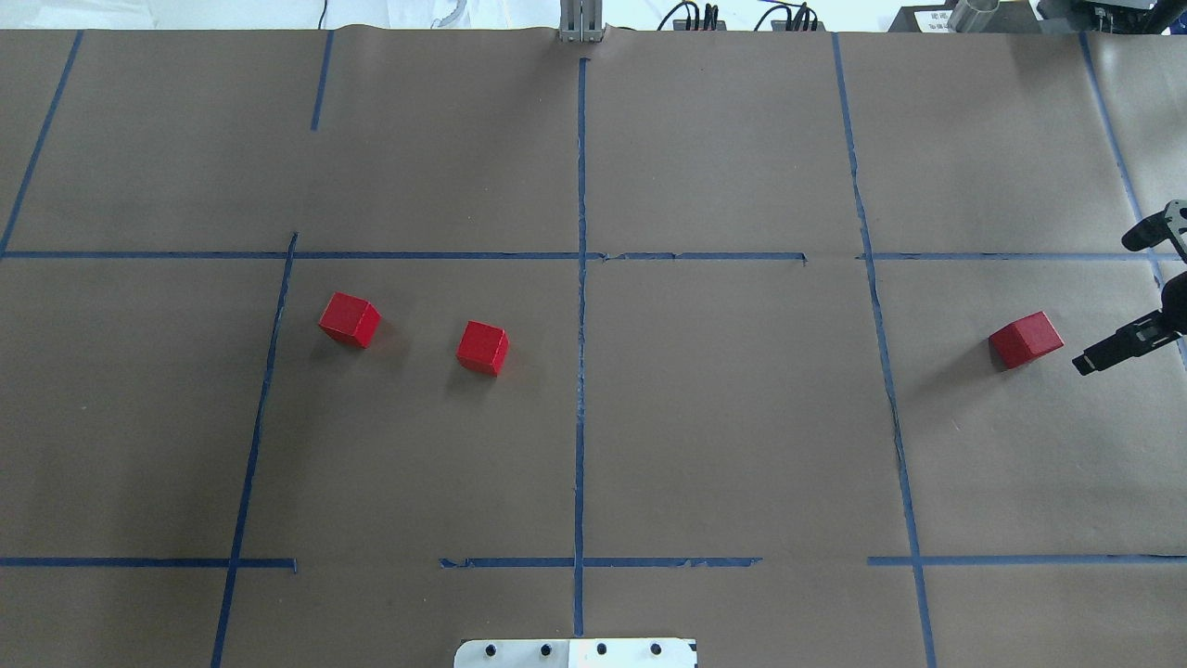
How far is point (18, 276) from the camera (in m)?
0.878
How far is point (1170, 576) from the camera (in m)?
0.760
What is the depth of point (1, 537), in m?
0.759
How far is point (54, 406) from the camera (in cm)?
81.8
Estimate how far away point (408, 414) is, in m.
0.818
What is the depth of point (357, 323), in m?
0.810
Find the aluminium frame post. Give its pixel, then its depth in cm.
(580, 20), 99.2 cm
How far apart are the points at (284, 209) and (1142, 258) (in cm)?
120.4
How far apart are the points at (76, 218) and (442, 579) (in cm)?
72.3
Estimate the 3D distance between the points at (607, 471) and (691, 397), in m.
0.142
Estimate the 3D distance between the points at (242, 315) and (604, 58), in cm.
65.2
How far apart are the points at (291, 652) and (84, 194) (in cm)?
71.0
